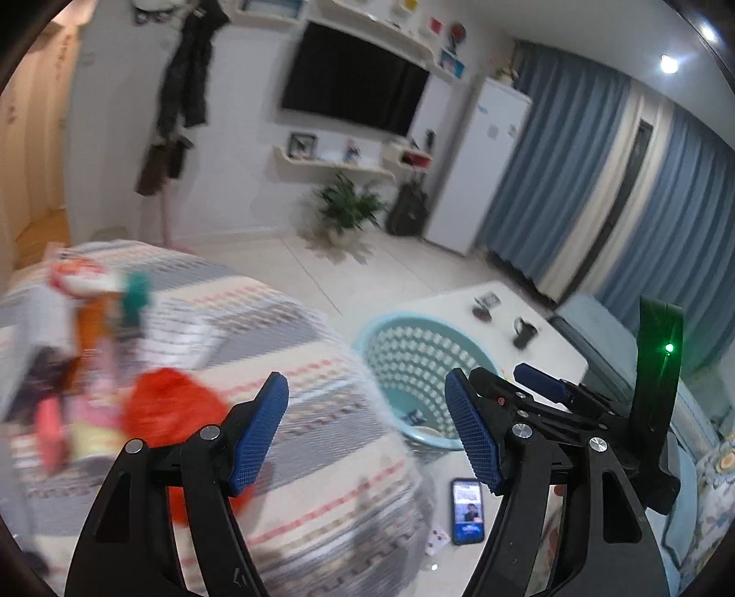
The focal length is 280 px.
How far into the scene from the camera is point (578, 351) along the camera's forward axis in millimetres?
1208

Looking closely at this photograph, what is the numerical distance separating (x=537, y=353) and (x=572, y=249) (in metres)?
1.635

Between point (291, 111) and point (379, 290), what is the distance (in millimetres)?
1289

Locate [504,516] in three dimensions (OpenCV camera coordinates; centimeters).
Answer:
(3.1, 4.7, 4.4)

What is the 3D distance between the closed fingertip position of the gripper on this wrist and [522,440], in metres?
0.078

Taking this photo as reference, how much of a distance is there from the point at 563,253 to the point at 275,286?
235.6cm

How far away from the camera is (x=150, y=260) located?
0.291 m

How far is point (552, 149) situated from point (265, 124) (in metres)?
2.439

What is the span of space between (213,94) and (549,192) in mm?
2720

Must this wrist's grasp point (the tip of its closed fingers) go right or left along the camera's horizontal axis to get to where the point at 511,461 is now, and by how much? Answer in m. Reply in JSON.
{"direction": "right", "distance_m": 0.042}

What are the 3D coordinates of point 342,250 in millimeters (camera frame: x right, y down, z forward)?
(-185, -400, 2045)

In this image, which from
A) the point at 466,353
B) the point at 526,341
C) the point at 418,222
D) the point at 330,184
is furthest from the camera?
the point at 418,222

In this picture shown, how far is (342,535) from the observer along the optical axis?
0.509 feet

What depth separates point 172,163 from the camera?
1.004 meters

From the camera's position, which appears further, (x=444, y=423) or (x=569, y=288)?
(x=569, y=288)

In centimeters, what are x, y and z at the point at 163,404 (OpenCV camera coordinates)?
(-12.7, 6.2, 13.4)

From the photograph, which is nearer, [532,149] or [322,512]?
[322,512]

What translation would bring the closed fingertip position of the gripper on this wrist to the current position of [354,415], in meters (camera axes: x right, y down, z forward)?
(-0.011, 0.065, 0.111)

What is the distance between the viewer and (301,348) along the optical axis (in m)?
0.281

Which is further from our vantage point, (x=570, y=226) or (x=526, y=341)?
(x=570, y=226)

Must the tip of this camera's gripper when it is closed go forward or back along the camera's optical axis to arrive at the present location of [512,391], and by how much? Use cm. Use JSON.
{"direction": "forward", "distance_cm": 2.6}

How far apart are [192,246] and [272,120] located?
95.2 centimetres

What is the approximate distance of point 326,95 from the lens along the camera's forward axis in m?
1.406

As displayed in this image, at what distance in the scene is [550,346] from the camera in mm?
1076

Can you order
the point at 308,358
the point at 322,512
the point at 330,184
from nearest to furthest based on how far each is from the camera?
1. the point at 322,512
2. the point at 308,358
3. the point at 330,184

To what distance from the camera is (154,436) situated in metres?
0.118

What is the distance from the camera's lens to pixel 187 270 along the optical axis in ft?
0.994
